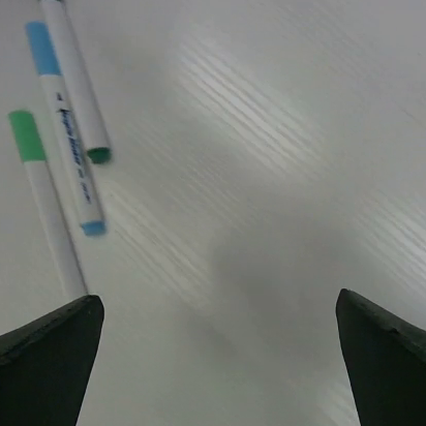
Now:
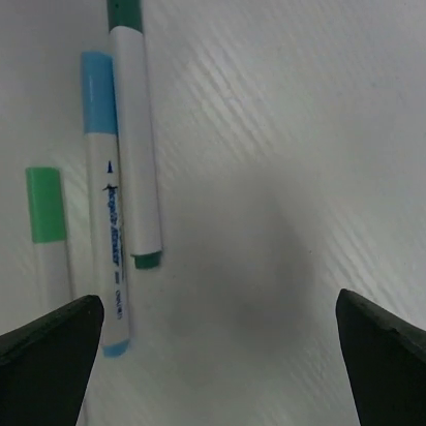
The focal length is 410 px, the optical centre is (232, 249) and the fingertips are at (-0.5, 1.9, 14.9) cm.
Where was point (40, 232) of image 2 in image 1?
[25, 155]
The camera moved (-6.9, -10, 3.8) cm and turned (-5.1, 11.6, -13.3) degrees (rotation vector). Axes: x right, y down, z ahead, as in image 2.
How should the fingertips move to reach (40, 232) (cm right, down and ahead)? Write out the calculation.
Match in image 1: (25, 155)
Lens distortion: small
Without the rotation = (25, 155) rotated by (5.1, -11.6, 13.3) degrees = (-63, 36)
Disparity in y = 36 - 232 = -196 px
Pixels from centre = 36 - 249 = -213 px
Depth = (focal length * move down - pixels from centre * move ahead) / disparity = (410 * (-10) - (-213) * 3.8) / (-196) = (-4100 - (-809.4)) / (-196) = -3290.6 / (-196) = 16.8 cm
Right of the camera = (x - centre x) * depth / focal length = (40 - 232) * 16.8 / 410 = -7.9 cm
Down from the camera = (y - centre y) * depth / focal length = (232 - 249) * 16.8 / 410 = -0.7 cm
Offset = (right, down, depth) - fingertips = (-7.9, -0.7, 16.8) - (-0.5, 1.9, 14.9) = (-7.4, -2.6, 1.9) cm
Would closing now pinch that exact spot? no
